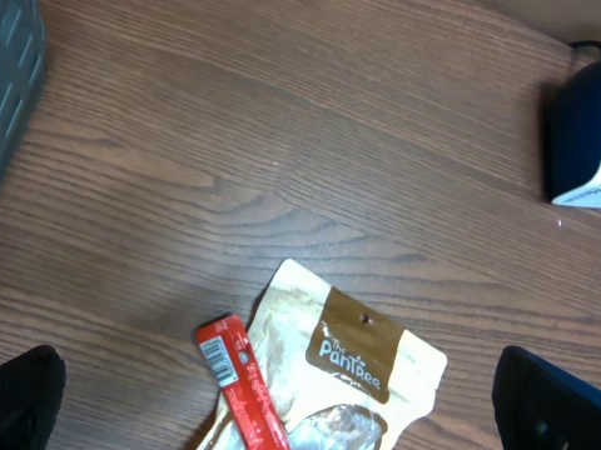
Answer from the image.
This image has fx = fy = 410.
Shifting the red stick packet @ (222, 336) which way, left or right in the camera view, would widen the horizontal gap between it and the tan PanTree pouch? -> left
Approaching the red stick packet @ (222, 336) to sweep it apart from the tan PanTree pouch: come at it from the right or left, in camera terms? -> right
